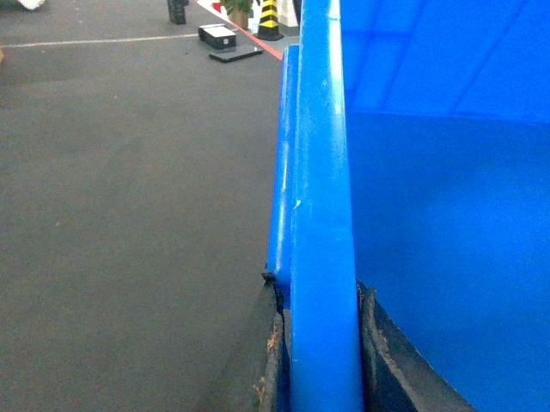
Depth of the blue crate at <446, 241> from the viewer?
25.9 cm

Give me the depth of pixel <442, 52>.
24.6 cm

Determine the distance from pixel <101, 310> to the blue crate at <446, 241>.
35.6 cm

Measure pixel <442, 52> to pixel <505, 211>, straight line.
13.2 cm

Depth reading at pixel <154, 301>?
39.6 cm

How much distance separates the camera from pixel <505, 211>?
27.3 cm

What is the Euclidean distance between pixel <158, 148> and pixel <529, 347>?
63.7 cm

